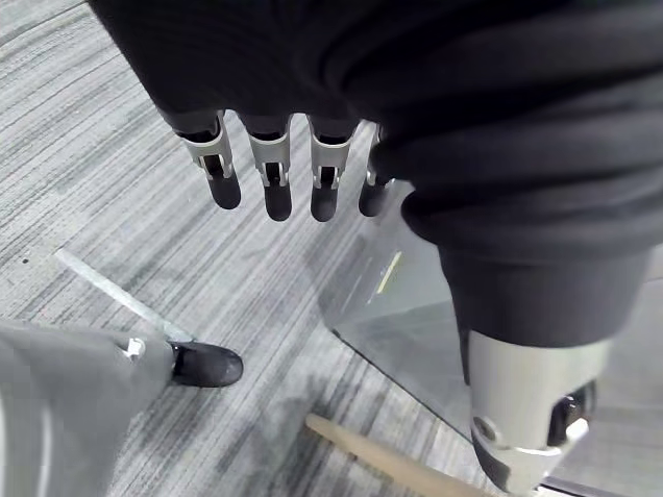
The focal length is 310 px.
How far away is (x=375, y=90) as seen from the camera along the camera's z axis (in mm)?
58

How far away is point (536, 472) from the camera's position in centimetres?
10.9

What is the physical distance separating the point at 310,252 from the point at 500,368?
0.577 m

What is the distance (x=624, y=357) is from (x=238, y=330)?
0.511 m

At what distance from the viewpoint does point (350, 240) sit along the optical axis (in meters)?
0.691

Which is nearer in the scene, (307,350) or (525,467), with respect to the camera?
(525,467)

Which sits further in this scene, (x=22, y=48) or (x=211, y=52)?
(x=22, y=48)

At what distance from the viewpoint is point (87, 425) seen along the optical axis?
152mm

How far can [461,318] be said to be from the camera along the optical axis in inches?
3.11

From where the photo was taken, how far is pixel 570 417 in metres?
0.085

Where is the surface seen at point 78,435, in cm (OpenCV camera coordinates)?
(-11.5, 8.5, 14.3)

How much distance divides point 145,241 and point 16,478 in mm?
499

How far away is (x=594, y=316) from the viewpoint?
6.0 centimetres

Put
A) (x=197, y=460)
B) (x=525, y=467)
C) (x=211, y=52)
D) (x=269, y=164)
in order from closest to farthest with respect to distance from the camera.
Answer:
1. (x=211, y=52)
2. (x=525, y=467)
3. (x=269, y=164)
4. (x=197, y=460)

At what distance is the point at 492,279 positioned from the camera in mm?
60

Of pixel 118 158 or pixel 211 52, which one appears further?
pixel 118 158

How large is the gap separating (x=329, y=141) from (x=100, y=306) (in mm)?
529

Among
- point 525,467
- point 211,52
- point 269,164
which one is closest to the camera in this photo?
point 211,52

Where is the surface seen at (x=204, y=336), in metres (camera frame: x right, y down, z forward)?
(-0.212, 0.147, 0.529)

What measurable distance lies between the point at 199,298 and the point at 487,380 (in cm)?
53.4

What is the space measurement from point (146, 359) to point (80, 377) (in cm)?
17.2

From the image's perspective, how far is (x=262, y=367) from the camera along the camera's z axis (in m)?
0.544

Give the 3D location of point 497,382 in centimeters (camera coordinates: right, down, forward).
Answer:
(4.4, 3.6, 8.2)
